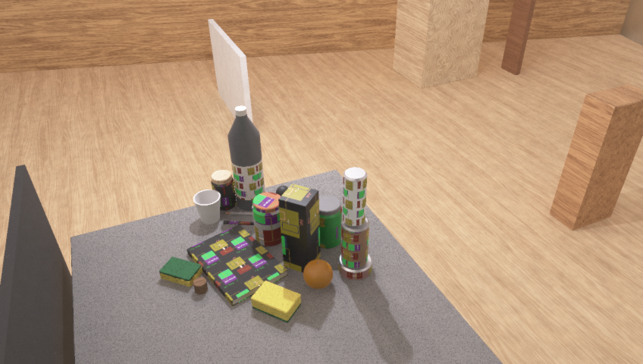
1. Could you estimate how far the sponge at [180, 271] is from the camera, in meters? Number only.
1.22
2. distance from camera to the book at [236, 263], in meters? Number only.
1.26
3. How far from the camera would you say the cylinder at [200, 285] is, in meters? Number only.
1.18
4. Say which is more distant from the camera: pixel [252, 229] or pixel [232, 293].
pixel [252, 229]
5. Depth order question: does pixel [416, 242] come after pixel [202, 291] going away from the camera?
Yes
